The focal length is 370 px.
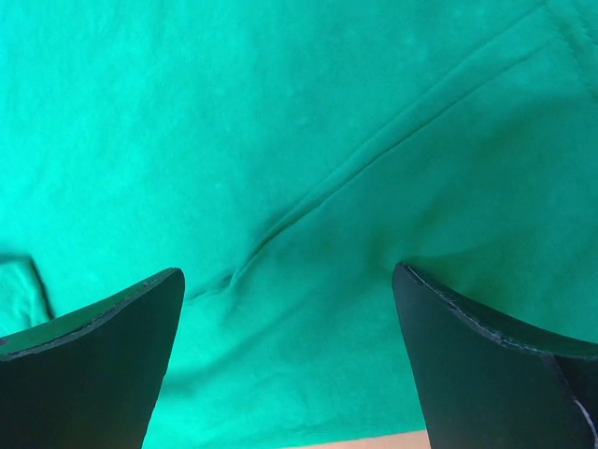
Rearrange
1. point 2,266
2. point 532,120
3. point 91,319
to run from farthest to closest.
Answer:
point 2,266 → point 532,120 → point 91,319

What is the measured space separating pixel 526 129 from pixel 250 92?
10.1cm

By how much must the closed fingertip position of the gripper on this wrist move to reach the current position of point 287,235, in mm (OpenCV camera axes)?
(-1, -16, 11)

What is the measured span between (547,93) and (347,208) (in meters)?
0.074

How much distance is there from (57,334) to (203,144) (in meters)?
0.108

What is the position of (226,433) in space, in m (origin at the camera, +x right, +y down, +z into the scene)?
(-0.045, 0.124, 0.220)

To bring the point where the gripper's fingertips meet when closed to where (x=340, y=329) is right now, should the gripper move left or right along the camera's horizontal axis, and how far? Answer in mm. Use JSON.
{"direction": "right", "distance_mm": 23}

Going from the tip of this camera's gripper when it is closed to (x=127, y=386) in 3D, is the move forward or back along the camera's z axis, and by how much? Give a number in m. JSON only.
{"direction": "back", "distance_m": 0.048}

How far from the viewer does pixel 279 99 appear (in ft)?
0.480

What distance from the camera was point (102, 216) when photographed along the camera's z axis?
21.4 cm

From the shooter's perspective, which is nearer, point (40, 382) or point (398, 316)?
point (40, 382)

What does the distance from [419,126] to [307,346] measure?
11.1 centimetres

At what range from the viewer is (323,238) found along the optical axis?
15.4cm

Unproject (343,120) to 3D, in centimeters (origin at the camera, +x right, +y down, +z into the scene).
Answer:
(1.6, -4.0, 13.8)

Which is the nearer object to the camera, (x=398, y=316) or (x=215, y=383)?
(x=398, y=316)

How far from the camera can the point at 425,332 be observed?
0.376 feet

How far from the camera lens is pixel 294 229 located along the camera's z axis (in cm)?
15.9

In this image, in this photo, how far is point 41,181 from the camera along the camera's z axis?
22.9 cm

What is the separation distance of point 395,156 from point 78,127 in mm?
174

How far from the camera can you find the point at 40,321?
26.9cm

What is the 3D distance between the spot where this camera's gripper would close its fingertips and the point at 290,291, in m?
0.023

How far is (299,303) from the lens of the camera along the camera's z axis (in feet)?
0.561

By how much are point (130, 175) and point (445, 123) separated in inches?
6.13

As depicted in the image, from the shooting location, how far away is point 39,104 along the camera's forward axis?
0.209 meters

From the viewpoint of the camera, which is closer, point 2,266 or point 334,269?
point 334,269

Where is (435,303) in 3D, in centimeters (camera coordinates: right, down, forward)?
(3.9, 2.2, 10.6)

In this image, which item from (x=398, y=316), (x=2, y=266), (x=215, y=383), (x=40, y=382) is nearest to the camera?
(x=40, y=382)
